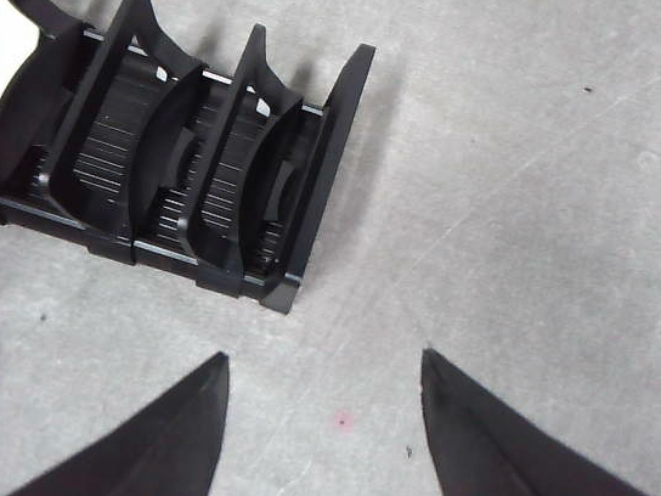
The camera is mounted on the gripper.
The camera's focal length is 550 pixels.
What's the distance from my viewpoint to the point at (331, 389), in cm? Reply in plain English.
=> The distance from the camera to the point at (331, 389) is 28.4cm.
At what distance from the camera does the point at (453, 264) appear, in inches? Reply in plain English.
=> In this image, the depth of the point at (453, 264) is roughly 12.2in.
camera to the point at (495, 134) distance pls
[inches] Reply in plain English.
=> The point at (495, 134) has a depth from the camera of 13.2in.
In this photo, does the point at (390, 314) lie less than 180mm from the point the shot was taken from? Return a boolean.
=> false
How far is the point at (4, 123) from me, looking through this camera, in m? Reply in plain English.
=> From the viewpoint of this photo, the point at (4, 123) is 0.264m away.
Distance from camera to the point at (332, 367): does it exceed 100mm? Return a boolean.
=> true
